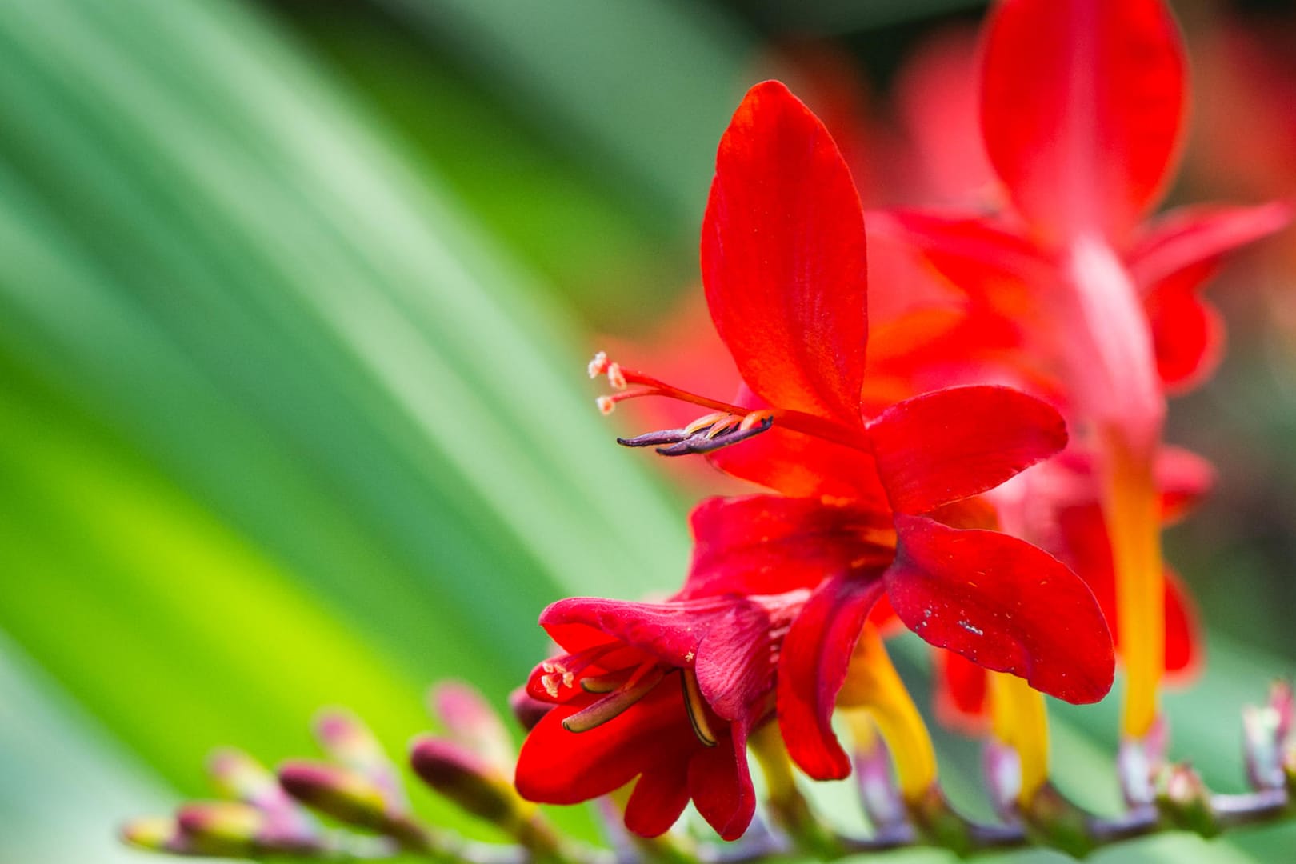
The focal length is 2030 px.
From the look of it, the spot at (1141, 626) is 155mm from the camera.
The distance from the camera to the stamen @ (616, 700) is 133mm.
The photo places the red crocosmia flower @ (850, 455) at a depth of 141mm.
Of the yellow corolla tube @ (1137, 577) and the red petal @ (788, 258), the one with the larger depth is the yellow corolla tube.
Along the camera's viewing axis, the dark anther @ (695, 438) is 138mm out.
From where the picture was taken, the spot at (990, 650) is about 131mm away.
